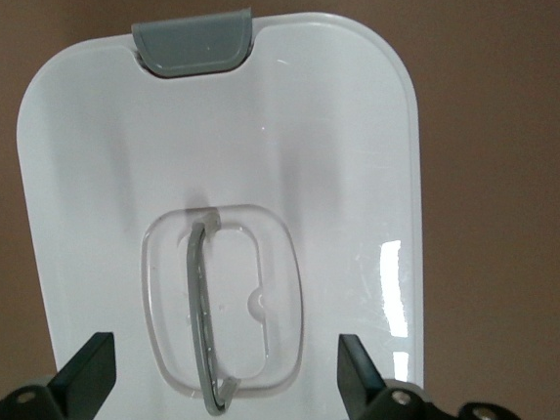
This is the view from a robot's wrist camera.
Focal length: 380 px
**What's the grasp width for the grey clip at 209,43 (cm)? Answer in JSON.**
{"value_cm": 2.8}

**What is the true length of the grey clip at 209,43, not its size in pixels (cm)? Answer in JSON.**
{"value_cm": 6.1}

**What's the distance from my viewpoint to the lid at 233,209 (cm)? Answer in JSON.**
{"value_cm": 21.8}

**For this image, determine the depth of the grey clip at 209,43. Use cm. Answer in JSON.**
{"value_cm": 19.9}

